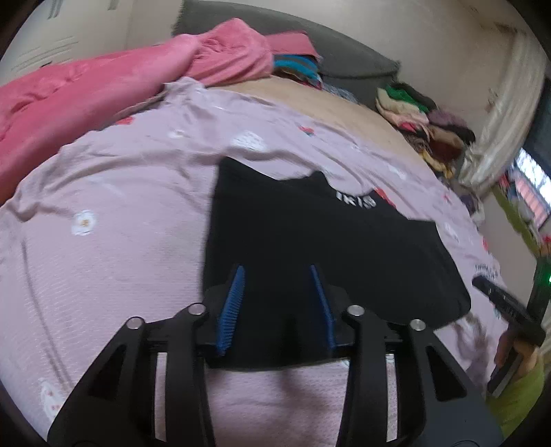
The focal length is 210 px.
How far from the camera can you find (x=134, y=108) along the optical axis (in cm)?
35.2

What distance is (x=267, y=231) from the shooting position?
0.717ft

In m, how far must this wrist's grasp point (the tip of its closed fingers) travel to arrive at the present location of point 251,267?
0.058

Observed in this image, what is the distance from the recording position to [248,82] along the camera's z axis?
2.897 feet

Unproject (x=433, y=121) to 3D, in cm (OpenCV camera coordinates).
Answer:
(136.9, -84.3, 130.4)

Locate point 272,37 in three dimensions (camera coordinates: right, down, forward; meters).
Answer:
(-0.021, -1.477, 1.254)

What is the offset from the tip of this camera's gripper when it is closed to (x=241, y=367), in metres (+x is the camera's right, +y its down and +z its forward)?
(-0.025, 0.079, 0.001)

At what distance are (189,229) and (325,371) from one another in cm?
19.4

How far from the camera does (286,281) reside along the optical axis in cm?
18.3

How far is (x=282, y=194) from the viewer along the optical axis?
10.51 inches

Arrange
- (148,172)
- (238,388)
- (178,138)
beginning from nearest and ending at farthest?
(238,388) < (148,172) < (178,138)

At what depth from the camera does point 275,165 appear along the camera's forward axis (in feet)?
1.091

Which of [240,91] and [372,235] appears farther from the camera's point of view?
[240,91]

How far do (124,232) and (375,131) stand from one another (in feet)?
3.780

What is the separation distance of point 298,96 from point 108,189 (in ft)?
3.271

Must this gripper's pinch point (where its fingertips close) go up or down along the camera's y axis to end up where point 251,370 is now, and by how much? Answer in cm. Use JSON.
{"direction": "down", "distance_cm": 8.5}

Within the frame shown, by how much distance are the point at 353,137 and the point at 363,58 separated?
62.46 inches

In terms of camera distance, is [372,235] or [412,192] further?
[412,192]

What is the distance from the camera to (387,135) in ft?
3.305

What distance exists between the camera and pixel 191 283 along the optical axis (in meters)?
0.175

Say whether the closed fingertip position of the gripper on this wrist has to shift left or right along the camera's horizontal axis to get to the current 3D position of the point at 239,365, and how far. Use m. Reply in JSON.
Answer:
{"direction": "left", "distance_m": 0.027}

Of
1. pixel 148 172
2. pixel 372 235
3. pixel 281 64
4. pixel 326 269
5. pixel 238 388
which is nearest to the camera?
pixel 238 388

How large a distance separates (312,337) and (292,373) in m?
0.037

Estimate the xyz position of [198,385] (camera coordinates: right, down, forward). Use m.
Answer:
(-0.022, 0.047, 0.043)

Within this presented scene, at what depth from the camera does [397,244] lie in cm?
29.0

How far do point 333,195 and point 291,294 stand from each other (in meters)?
0.187

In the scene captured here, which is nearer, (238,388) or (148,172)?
(238,388)
